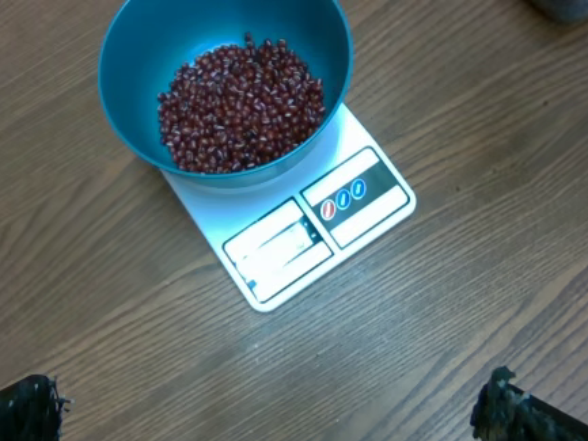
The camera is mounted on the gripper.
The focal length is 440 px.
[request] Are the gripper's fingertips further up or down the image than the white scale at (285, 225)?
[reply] down
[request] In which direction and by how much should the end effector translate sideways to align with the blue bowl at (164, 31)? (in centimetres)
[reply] 8.2 cm left
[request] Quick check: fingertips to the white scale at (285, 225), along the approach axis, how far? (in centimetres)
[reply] 24.3 cm
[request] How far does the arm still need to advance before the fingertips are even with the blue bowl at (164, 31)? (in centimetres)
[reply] 30.1 cm
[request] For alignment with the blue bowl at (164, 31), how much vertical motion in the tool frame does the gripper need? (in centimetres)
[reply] 7.1 cm up
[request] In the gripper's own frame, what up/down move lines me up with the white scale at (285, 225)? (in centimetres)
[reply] 6.5 cm down
